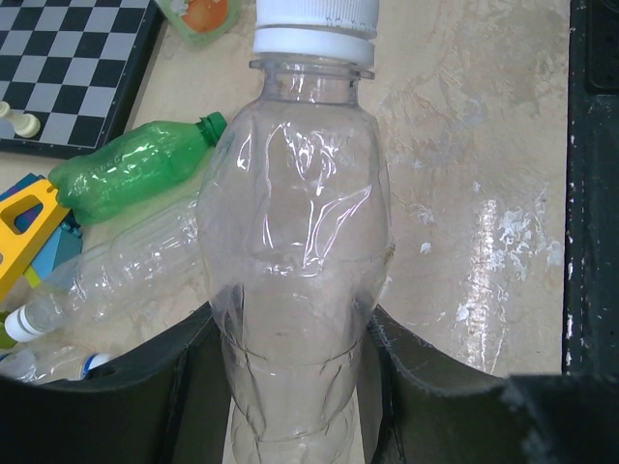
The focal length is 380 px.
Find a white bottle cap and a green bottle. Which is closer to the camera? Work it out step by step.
White bottle cap: pixel (336, 29), depth ≈ 8.3 cm
Green bottle: pixel (156, 157), depth ≈ 33.1 cm
Compare the depths: 8.3 < 33.1
Answer: white bottle cap
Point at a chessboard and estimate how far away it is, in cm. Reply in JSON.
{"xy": [73, 55], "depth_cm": 42.1}
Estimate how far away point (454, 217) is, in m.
0.320
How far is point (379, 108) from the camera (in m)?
0.360
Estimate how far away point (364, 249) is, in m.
0.089
